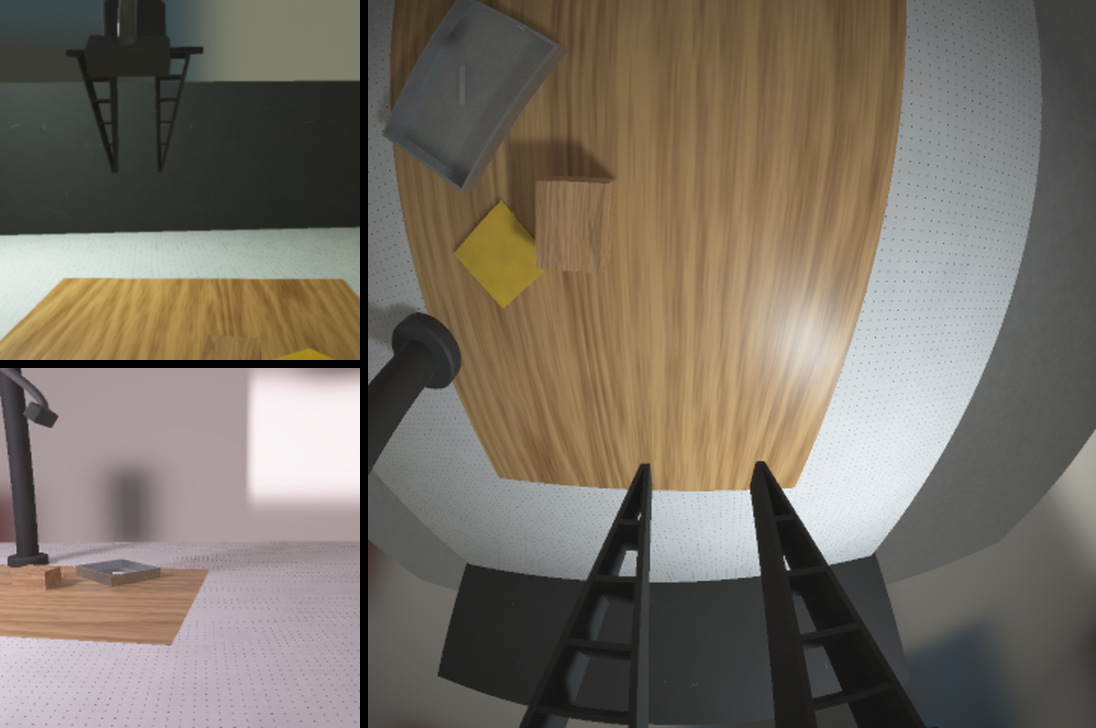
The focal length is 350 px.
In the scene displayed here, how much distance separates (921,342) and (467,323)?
0.478 meters

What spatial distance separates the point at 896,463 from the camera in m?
0.487

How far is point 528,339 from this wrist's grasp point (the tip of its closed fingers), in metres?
0.250

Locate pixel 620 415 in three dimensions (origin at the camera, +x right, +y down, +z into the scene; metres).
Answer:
(-0.119, 0.055, 0.362)

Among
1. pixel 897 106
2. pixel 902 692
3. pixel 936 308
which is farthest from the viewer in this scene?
pixel 936 308

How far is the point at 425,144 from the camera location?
166mm

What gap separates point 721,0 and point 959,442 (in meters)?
2.382

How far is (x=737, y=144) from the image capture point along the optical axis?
0.224 meters

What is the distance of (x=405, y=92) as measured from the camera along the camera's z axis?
0.124 m

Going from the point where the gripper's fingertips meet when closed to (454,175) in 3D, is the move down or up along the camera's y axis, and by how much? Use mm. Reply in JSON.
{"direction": "up", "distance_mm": 198}

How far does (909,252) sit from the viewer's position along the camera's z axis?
0.291m

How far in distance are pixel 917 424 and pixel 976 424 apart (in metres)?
1.901

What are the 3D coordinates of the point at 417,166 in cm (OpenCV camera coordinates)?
(-26.0, -17.2, 17.6)

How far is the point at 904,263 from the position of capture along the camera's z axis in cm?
29.7

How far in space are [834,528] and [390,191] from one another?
79.6 centimetres

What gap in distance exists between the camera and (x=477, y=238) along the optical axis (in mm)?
227

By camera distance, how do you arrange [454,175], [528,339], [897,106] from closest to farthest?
[454,175], [897,106], [528,339]

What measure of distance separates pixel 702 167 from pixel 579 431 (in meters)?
0.306

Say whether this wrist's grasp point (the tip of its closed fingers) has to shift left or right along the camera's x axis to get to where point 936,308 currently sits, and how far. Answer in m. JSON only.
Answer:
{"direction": "right", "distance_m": 0.231}

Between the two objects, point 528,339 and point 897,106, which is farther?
point 528,339

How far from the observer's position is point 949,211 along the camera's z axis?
26.9cm

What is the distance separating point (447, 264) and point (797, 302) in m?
0.325

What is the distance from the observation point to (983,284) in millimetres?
319

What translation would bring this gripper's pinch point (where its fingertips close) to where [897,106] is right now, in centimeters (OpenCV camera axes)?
(15.4, -25.1, 7.6)

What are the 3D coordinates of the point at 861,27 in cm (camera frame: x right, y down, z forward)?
(11.1, -25.6, 17.1)

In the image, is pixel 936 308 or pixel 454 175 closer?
pixel 454 175
